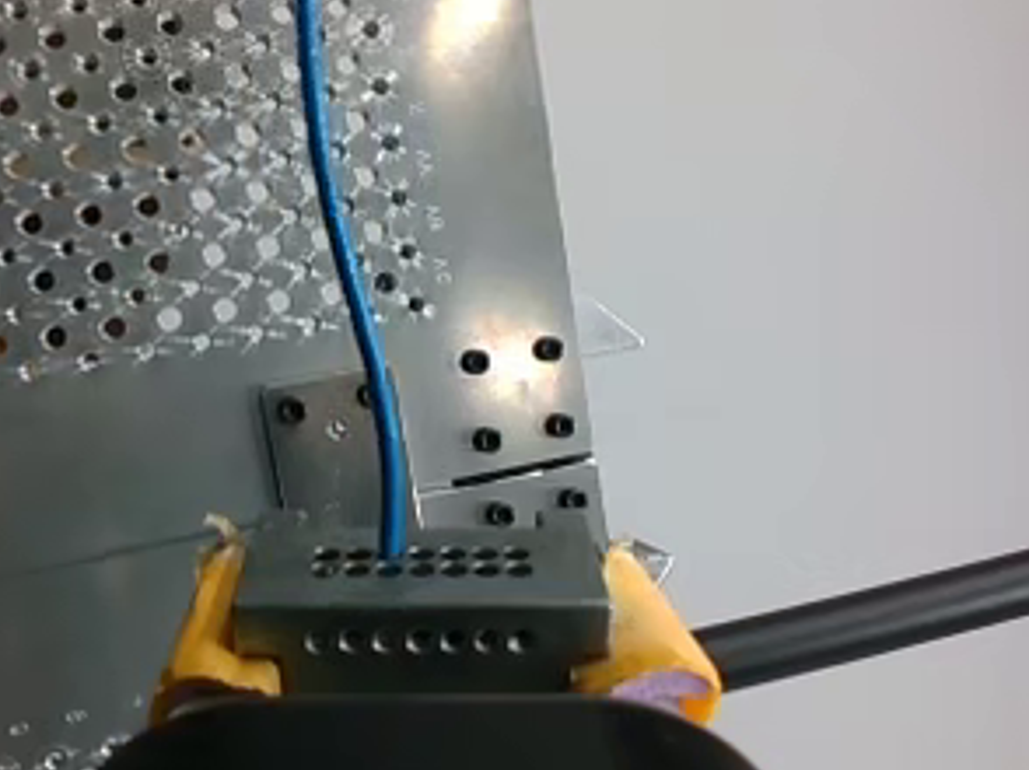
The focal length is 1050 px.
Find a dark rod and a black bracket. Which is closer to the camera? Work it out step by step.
Dark rod: pixel (918, 607), depth ≈ 48.0 cm
Black bracket: pixel (334, 442), depth ≈ 38.7 cm
Comparison: 38.7 < 48.0
Closer: black bracket
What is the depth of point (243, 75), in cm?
37.6
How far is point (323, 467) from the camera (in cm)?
38.8
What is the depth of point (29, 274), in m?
0.37
